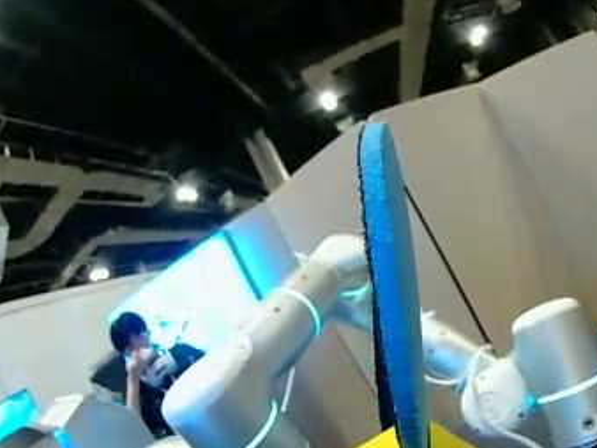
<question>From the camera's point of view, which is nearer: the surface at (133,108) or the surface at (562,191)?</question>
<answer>the surface at (562,191)</answer>
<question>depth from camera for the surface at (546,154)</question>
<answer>around 167 cm</answer>
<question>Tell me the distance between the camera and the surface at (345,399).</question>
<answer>around 204 cm</answer>
